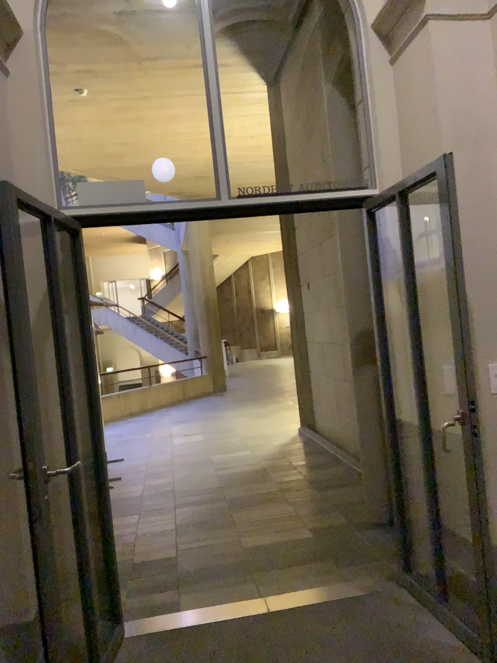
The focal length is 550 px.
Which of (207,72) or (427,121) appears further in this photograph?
(207,72)

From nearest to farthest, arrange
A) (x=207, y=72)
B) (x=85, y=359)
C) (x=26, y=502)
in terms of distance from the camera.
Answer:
(x=26, y=502)
(x=85, y=359)
(x=207, y=72)

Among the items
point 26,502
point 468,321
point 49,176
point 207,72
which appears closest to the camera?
point 26,502

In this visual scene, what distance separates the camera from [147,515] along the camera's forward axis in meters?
4.51

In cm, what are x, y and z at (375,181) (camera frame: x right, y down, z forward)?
(73, -82, 316)

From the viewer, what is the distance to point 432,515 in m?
2.98

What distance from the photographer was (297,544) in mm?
3713

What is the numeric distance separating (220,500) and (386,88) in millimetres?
3428

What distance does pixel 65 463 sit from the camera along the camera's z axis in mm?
2562

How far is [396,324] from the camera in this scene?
2.88 metres

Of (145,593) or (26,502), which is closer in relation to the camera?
(26,502)

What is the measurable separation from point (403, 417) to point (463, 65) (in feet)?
5.84

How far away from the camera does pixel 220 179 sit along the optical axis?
3047 mm

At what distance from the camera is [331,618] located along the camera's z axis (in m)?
2.76

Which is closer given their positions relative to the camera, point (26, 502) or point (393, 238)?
point (26, 502)

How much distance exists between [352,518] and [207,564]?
1.19 meters

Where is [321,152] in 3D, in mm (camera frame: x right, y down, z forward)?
(583, -1357, 4371)

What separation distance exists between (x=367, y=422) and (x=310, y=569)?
1.17 m

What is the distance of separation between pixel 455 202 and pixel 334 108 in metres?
1.90

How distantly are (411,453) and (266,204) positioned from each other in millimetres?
1603

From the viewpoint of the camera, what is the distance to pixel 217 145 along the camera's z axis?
305 centimetres

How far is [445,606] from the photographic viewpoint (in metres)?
2.63

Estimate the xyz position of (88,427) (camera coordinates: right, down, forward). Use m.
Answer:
(-0.80, 0.51, 2.75)
